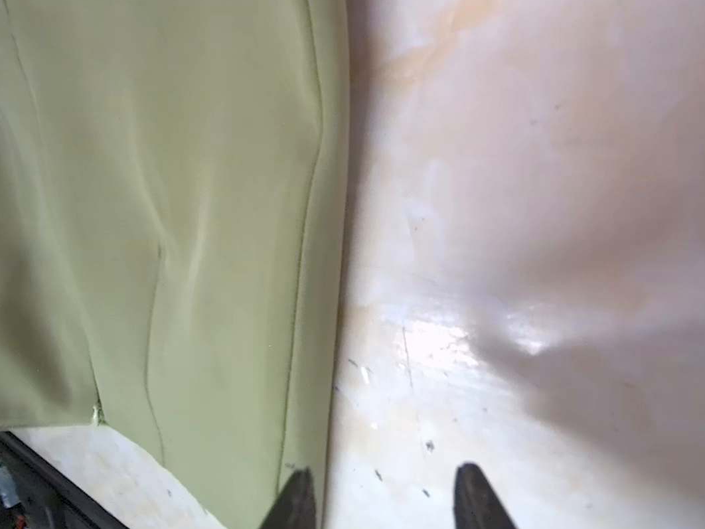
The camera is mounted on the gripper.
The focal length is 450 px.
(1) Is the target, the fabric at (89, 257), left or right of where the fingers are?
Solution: left
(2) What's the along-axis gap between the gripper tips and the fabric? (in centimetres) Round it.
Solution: 12
